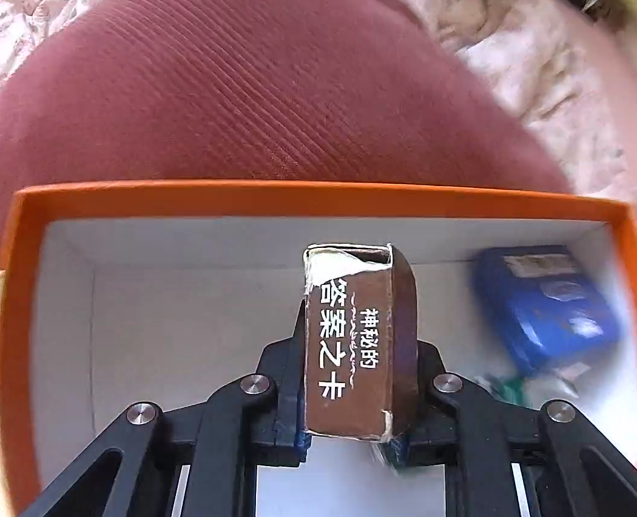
What's the camera depth reading for the spot at pixel x=250, y=79, in inches? Reply in plain English. -> The distance from the camera to the spot at pixel x=250, y=79 is 5.2 inches.
Check: the spot at pixel x=528, y=225 nearer than 10 inches to camera? Return a boolean. -> True
The spot at pixel x=231, y=205 or the spot at pixel x=156, y=324: which one is farther away from the camera? Reply in plain English. -> Depth comparison of the spot at pixel x=231, y=205 and the spot at pixel x=156, y=324: the farther is the spot at pixel x=156, y=324.
How far is the spot at pixel x=231, y=205 from the spot at pixel x=156, y=324, in inches? Reply in plain English. -> Measured in 3D, the distance from the spot at pixel x=231, y=205 to the spot at pixel x=156, y=324 is 2.6 inches.
How far apart are the spot at pixel x=415, y=148 and the spot at pixel x=256, y=450 in real space, point to point, in inches? Reply in plain English. -> The distance separating the spot at pixel x=415, y=148 and the spot at pixel x=256, y=450 is roughly 5.1 inches.
Estimate the camera's range to the spot at pixel x=415, y=148. Report lengths in inches. Reply in plain English. -> The spot at pixel x=415, y=148 appears at a camera distance of 5.9 inches.
